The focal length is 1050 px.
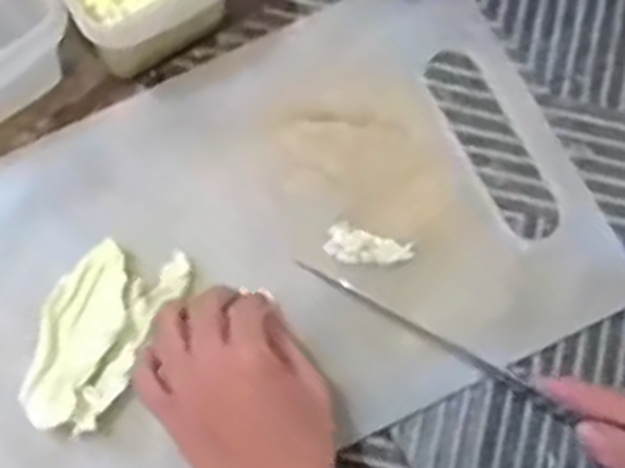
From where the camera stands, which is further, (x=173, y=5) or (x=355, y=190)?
(x=355, y=190)

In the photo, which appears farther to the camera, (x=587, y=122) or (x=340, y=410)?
(x=587, y=122)

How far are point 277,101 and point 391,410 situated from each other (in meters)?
0.203

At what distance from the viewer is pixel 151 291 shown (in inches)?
23.98

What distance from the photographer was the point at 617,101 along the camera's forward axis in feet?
2.229

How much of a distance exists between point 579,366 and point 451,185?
0.131 metres

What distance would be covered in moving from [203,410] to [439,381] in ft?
0.550

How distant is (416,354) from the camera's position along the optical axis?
2.064 ft

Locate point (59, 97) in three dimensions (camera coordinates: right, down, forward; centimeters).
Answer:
(-16.1, -8.7, 65.8)

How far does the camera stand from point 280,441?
0.525 meters

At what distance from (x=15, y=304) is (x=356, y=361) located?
0.207 meters

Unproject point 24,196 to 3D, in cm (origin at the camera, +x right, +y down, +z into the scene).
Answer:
(-17.5, -2.3, 62.6)

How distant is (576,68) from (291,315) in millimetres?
238

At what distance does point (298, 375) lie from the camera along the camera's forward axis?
566 mm

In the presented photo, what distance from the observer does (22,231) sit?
0.623 m

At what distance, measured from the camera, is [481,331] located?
2.070 feet

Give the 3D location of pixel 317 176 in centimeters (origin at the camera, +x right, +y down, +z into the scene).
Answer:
(0.2, -3.5, 64.9)

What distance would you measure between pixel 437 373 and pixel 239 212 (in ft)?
0.500

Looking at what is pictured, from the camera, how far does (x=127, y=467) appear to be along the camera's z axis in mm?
592

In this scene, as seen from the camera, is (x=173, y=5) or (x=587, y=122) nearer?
(x=173, y=5)

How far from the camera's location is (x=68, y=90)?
659 mm
